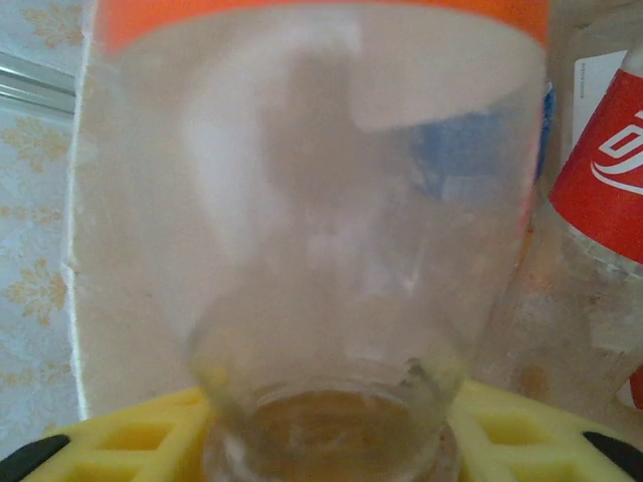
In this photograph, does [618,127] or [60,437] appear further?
[618,127]

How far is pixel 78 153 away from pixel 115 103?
0.058 feet

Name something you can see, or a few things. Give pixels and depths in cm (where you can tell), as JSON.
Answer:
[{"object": "red-labelled bottle", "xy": [603, 162], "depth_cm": 11.9}, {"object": "orange label", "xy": [322, 3]}]

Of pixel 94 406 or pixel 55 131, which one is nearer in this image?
pixel 94 406

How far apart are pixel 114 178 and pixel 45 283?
11.75 inches

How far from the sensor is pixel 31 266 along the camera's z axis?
13.50 inches

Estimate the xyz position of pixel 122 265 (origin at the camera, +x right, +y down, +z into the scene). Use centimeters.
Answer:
(-5.8, 0.7, 11.8)

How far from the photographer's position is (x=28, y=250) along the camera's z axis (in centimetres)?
34.4

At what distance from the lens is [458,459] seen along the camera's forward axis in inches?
2.43

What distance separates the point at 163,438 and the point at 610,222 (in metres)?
0.13

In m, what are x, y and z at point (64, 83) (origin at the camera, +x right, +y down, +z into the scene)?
(-0.242, -0.152, 0.376)

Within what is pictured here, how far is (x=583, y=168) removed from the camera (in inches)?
4.99

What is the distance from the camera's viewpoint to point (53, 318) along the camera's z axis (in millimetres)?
347

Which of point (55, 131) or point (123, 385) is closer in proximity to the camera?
point (123, 385)

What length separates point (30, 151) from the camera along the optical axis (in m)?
0.36

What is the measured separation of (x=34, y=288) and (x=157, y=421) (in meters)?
0.35

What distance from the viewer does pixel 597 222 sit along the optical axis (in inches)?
4.76

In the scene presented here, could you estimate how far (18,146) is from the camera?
13.97 inches
